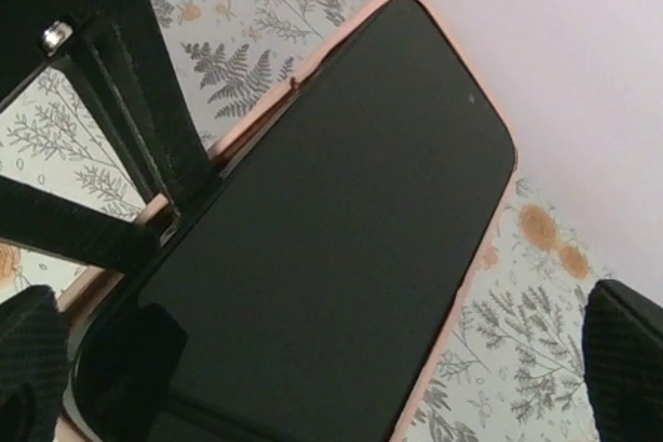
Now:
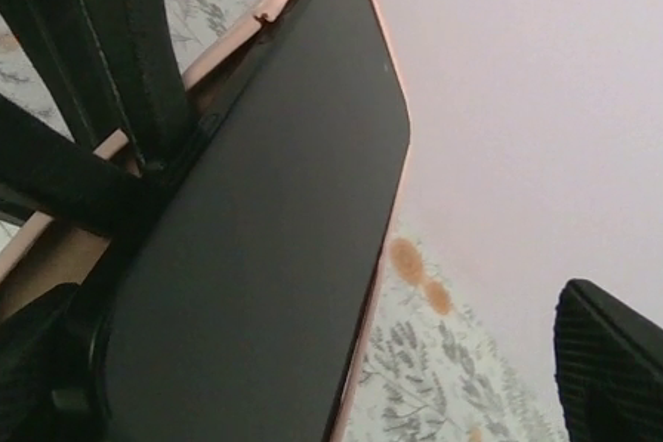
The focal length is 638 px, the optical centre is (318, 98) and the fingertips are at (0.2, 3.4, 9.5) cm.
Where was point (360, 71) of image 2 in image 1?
[433, 106]
